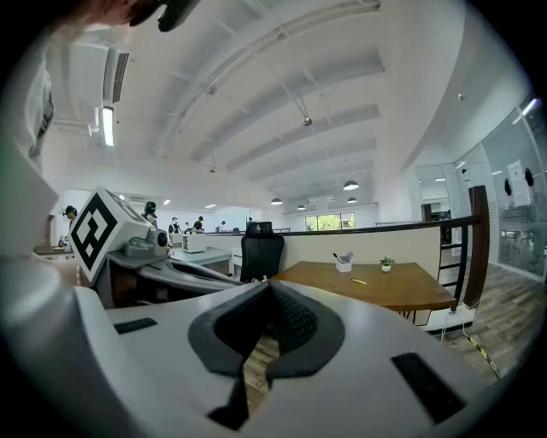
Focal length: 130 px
Please tell me the depth of the point at (282, 223) as seen from the camera. [meters] Leave out the unit.

6.55

For this image, determine the depth of the point at (287, 156). [meters] Leave out the unit.

4.37

Estimate the distance from the camera to the point at (341, 211). [meters] Leave out the unit.

6.00

The point at (213, 221) vs the point at (291, 245), which is nearer the lens?

point at (291, 245)

Which is closest to the camera between the point at (189, 138) and the point at (296, 248)?

point at (296, 248)

Between the point at (189, 138) and the point at (282, 223), what's the distance (meters)? Leave out the unit.

5.26

What is the Euclidean distance between the point at (291, 245) and the point at (213, 221) (meters)? Leave out the unit.

4.91

If I drew a straight line from the point at (341, 211) to the point at (296, 248), how long would it be (meters)? Leave out the unit.

5.75

